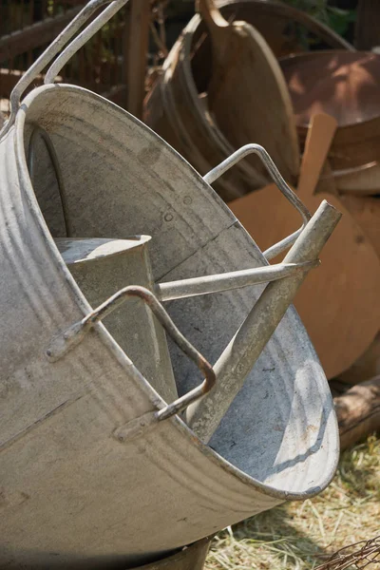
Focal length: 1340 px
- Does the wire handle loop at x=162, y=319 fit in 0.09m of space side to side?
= No
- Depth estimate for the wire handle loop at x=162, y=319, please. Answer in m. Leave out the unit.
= 1.54
